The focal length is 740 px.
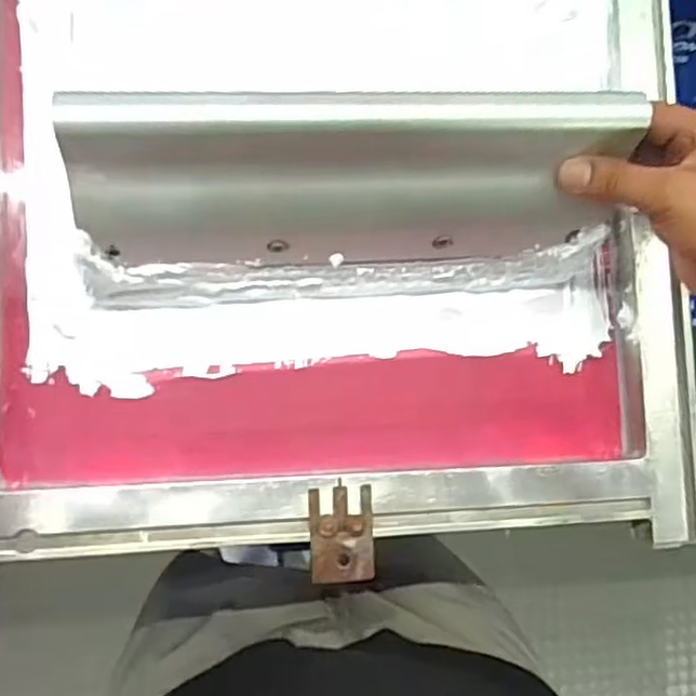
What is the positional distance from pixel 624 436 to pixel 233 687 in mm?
311

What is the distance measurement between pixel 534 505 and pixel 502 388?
0.259 feet

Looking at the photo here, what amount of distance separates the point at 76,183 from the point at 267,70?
0.202 metres

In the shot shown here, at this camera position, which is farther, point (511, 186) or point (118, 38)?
point (118, 38)

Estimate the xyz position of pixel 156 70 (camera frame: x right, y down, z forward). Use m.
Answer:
(-0.127, -0.184, 0.490)

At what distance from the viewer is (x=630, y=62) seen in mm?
504

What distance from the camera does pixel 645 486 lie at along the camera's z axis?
1.572 ft

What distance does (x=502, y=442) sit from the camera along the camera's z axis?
495 mm

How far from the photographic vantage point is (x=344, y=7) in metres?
0.528

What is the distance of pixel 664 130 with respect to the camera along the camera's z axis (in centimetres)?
41.6

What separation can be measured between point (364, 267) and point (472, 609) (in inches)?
11.58

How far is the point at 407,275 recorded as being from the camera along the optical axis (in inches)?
18.42

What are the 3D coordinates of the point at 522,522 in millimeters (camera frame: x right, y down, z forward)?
(110, 110, 468)

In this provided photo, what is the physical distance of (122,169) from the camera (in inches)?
14.91

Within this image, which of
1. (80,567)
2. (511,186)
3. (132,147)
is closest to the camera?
(132,147)

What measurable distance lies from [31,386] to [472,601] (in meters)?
0.368

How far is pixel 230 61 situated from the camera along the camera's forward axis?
1.672 ft

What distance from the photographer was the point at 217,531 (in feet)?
1.435

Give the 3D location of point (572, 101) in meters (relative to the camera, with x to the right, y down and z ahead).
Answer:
(0.123, -0.136, 0.406)

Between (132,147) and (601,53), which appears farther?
(601,53)

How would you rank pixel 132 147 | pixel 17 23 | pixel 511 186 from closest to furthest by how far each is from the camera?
pixel 132 147 < pixel 511 186 < pixel 17 23

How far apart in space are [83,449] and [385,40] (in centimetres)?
34.7

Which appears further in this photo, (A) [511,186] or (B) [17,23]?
(B) [17,23]
